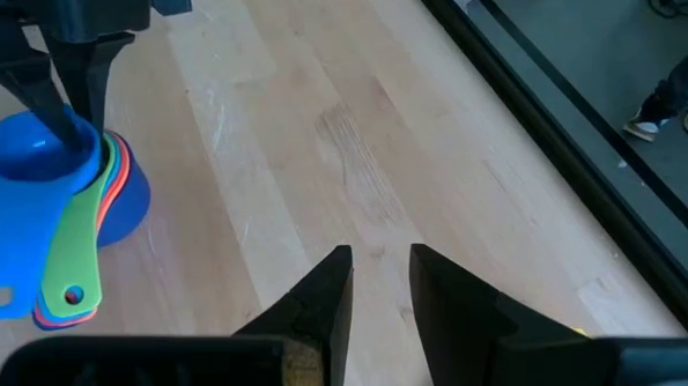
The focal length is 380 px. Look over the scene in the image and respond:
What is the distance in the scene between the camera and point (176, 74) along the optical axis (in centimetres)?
37.9

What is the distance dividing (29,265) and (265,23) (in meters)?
0.332

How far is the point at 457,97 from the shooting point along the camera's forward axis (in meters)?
0.394

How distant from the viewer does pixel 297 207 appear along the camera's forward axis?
32.0 centimetres

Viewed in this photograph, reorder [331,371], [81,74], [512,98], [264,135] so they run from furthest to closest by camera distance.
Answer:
[512,98] → [264,135] → [81,74] → [331,371]

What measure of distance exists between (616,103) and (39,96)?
1.902 m

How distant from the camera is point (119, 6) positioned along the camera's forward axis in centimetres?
17.3

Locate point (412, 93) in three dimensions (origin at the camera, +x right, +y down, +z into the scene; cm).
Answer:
(7.1, -10.5, 39.3)

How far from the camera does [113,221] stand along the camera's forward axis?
262 mm

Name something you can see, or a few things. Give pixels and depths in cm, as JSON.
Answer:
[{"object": "fanned handles", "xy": [36, 274], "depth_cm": 20.2}]

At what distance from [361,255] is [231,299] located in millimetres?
105

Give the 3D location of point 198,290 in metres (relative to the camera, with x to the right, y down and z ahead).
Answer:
(-0.110, 0.074, 0.280)

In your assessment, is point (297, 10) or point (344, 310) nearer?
point (344, 310)

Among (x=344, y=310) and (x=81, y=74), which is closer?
(x=344, y=310)

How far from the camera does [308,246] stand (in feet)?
0.997

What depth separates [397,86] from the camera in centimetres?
39.6

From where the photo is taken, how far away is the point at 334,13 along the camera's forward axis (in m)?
0.443

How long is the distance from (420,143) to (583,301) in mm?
191
